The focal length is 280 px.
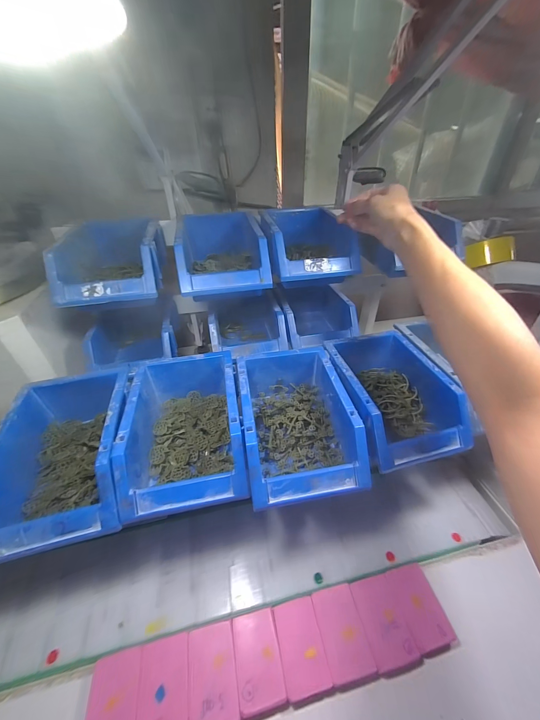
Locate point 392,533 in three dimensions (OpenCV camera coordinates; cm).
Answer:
(16.4, 23.0, 36.8)

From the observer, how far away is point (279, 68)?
604mm

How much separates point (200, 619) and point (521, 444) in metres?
0.359

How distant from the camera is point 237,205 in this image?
0.679 meters

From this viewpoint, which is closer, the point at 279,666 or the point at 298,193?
the point at 279,666

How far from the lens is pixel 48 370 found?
409 millimetres

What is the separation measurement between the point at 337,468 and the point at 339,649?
178 millimetres

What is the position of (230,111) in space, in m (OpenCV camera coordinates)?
(-0.086, -0.541, 0.594)

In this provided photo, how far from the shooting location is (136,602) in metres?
0.323

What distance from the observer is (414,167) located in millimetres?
854

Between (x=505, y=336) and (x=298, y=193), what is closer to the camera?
(x=505, y=336)

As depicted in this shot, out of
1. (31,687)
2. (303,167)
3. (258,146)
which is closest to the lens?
(31,687)

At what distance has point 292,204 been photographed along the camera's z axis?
0.778m

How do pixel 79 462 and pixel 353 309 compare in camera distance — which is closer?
pixel 79 462

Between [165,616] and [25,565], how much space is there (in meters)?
0.189

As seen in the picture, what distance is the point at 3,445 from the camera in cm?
29.4

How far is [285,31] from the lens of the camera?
1.895 ft

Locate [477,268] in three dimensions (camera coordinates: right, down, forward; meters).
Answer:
(0.404, -0.180, 0.527)

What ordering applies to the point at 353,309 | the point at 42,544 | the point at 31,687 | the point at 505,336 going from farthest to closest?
the point at 353,309
the point at 31,687
the point at 42,544
the point at 505,336

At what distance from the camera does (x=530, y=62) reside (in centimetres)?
66.2

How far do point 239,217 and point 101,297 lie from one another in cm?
26.0

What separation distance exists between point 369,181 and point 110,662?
71.9cm
